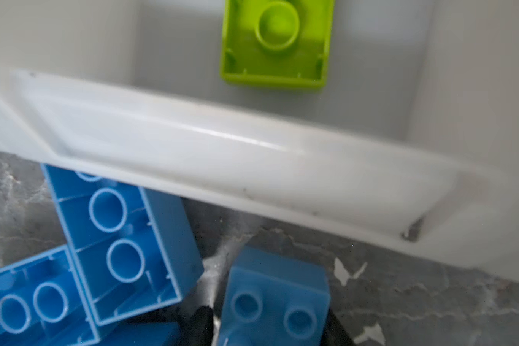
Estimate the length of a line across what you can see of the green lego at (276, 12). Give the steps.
Actual span ≈ 3.1 cm
Edge pixels: (225, 8), (332, 18)
Apparent span = √((332 − 225)² + (18 − 8)²) = 107 px
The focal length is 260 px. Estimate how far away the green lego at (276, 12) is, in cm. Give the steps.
Distance = focal length × actual span / apparent span = 260 × 3.1 / 107 = 7.5 cm
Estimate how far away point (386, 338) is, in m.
0.094
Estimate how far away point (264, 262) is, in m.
0.087
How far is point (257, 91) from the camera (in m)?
0.089
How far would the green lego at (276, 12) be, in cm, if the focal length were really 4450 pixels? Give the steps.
Distance = focal length × actual span / apparent span = 4450 × 3.1 / 107 = 128.9 cm
